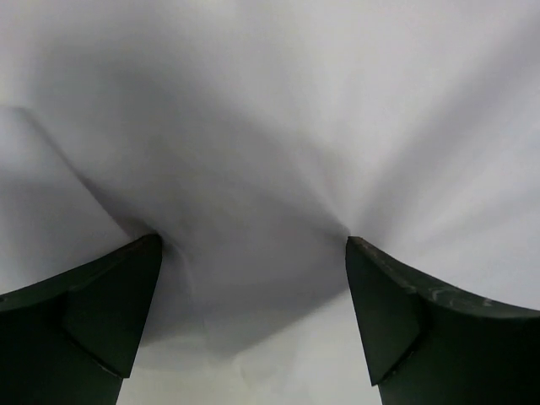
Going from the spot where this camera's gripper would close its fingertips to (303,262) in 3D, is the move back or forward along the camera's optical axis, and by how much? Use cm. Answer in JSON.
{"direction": "forward", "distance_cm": 2.1}

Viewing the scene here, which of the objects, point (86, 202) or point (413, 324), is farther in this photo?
point (86, 202)

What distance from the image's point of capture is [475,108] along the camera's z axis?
0.14 m

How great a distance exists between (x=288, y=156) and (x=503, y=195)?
0.12 meters

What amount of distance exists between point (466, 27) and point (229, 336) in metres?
0.18

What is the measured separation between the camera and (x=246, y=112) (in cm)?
12.9

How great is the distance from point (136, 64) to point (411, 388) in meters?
0.13

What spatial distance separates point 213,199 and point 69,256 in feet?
0.23

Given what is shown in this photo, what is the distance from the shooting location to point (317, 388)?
0.23m

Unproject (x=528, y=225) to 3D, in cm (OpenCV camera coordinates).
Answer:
(14.8, 1.1, 18.3)

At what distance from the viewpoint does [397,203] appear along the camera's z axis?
0.16 meters

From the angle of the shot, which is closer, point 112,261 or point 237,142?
point 112,261

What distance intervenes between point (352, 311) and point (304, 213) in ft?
0.26

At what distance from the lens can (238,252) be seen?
0.16 m

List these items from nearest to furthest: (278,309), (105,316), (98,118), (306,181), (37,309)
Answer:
(37,309), (105,316), (98,118), (306,181), (278,309)

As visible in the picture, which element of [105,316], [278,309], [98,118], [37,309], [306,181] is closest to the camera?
[37,309]

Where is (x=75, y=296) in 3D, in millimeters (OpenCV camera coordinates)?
(-48, 23, 84)

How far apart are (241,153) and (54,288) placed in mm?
81

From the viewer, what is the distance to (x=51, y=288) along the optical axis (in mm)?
86

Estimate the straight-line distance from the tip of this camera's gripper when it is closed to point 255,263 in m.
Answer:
0.02

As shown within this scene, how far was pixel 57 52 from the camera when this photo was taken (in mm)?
110

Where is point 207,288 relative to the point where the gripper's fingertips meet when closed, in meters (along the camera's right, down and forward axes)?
(-0.023, 0.026, 0.020)

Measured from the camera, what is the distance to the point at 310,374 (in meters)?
0.22

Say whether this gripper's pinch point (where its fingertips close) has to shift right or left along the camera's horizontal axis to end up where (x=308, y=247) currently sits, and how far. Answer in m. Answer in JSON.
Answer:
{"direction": "right", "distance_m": 0.028}

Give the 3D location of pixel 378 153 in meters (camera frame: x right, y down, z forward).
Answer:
(0.051, -0.023, 0.147)

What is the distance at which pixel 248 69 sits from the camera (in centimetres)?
12.2

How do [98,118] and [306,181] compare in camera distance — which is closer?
[98,118]
